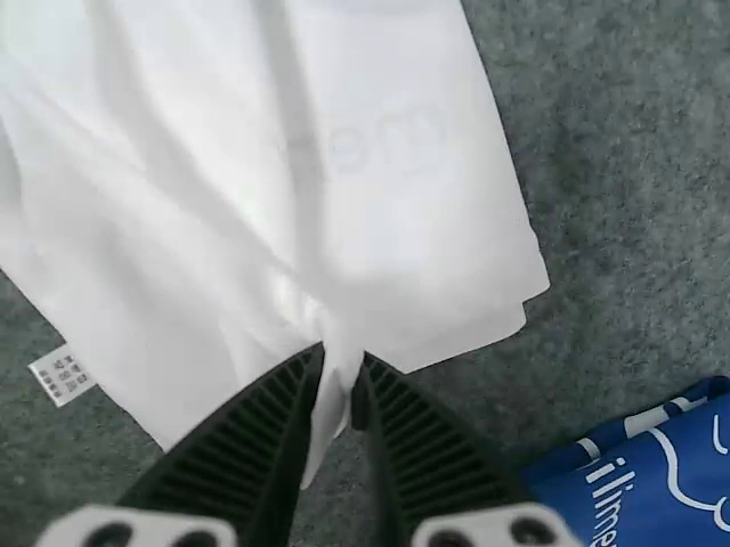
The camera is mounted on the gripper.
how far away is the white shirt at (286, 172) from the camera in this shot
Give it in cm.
14.9 cm
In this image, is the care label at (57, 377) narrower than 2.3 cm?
yes
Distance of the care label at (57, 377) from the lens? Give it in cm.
15.6 cm
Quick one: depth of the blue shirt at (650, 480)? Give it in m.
0.202 m
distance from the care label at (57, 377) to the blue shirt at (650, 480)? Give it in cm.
21.5 cm
